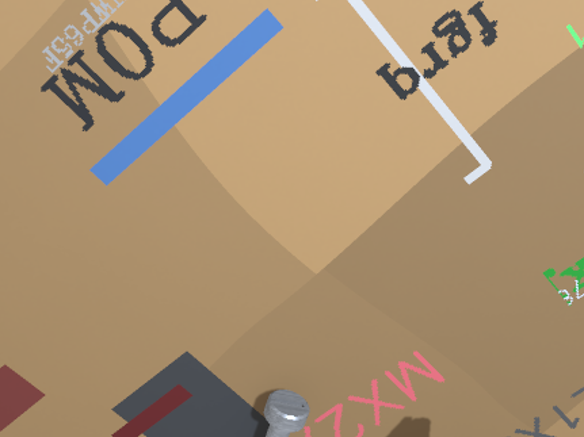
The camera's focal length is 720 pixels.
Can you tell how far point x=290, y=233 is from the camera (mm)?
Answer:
roughly 117 mm
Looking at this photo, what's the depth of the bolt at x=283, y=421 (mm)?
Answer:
roughly 125 mm
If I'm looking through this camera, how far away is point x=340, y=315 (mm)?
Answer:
roughly 125 mm
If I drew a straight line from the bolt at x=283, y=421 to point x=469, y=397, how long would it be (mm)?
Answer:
roughly 36 mm
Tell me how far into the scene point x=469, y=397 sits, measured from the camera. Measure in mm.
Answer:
roughly 135 mm
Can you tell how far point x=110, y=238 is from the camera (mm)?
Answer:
roughly 115 mm
